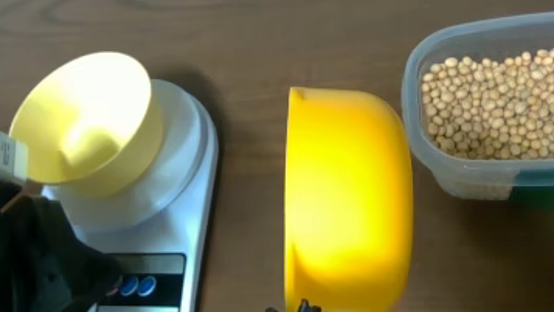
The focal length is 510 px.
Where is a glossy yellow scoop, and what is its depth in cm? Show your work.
Position in the image: (348, 179)
Endpoints: (286, 211), (412, 211)
Span in the image = 412 - 286 = 126 px
Actual span ~ 2.9 cm
Distance from the camera = focal length * actual span / span in the image = 510 * 2.9 / 126 = 11.7 cm
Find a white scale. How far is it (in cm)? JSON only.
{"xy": [145, 225], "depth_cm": 38.1}
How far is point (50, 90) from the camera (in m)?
0.402
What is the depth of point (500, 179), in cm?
28.7
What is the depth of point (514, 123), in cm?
31.5
